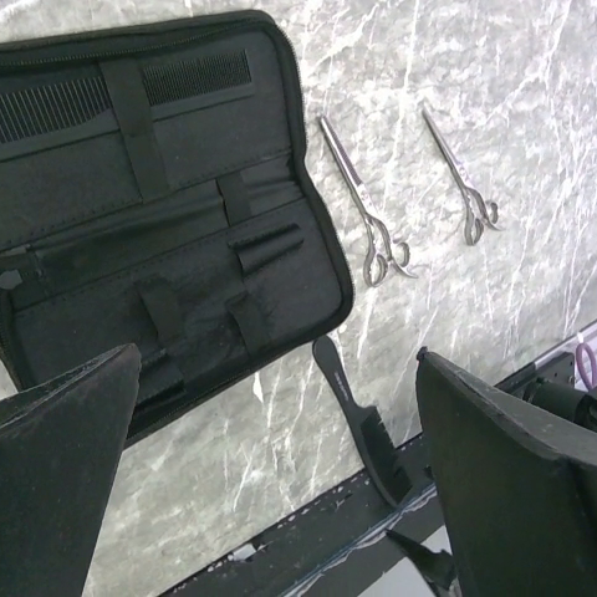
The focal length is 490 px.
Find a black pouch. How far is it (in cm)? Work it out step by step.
Pixel: (111, 183)
Opposite edges: (77, 35), (173, 417)
Span in pixels = sqrt((173 - 77)^2 + (417 - 35)^2) = 394 px
Actual span ≈ 20.9 cm
Distance = focal length * actual span / span in pixels = 490 * 20.9 / 394 = 26.0 cm
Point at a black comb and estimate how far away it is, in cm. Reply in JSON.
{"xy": [370, 435], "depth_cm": 43.0}
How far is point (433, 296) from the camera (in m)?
0.46
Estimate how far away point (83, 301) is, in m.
0.27
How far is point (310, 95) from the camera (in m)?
0.35
